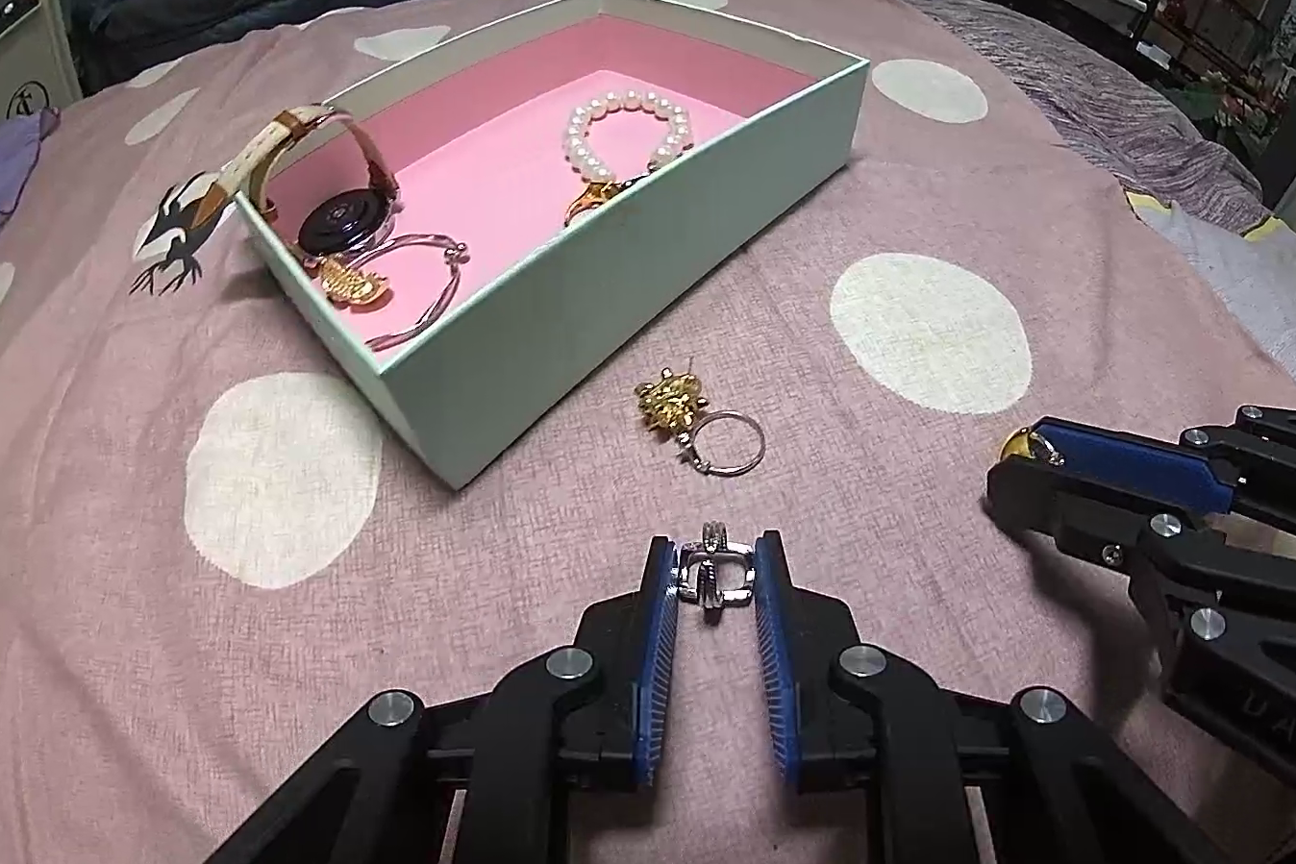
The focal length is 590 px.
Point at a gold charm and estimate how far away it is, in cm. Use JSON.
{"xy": [672, 406], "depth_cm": 15.0}
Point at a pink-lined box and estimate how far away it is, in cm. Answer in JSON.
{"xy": [469, 119], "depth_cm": 22.9}
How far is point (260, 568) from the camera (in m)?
0.11
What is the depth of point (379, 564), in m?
0.12
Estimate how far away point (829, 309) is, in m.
0.18
